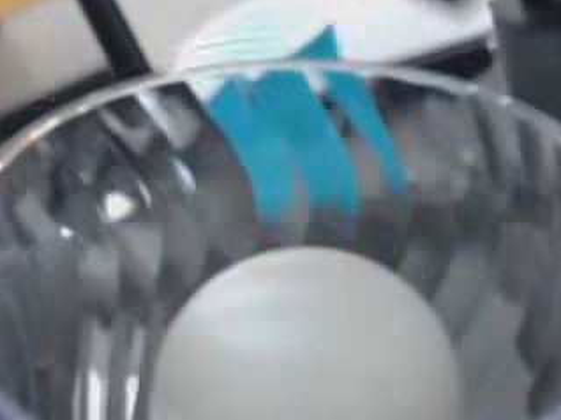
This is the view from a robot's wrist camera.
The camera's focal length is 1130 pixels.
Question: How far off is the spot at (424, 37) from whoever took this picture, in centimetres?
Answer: ~81.9 cm.

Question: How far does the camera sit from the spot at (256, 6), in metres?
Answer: ~0.658 m.

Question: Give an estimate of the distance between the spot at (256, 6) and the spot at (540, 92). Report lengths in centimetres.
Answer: ~19.2 cm.

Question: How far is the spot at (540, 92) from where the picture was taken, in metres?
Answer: ~0.540 m.

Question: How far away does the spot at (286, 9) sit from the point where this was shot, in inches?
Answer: ~25.4 in.

